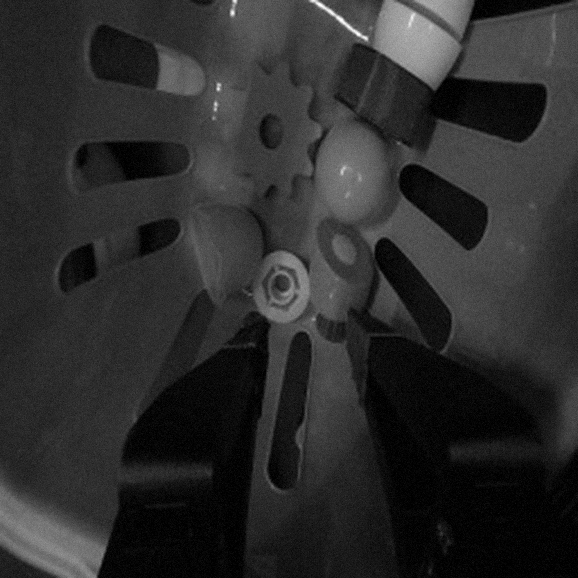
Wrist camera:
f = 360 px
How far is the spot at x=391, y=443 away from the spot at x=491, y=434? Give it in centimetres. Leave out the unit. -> 4.3
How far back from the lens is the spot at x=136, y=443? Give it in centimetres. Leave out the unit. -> 7.3
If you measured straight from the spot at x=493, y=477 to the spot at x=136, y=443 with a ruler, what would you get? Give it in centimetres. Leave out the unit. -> 7.3
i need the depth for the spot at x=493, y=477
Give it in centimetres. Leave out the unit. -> 7.1
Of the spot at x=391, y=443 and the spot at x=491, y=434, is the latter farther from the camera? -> Nope
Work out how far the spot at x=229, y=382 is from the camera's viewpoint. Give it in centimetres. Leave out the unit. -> 9.3
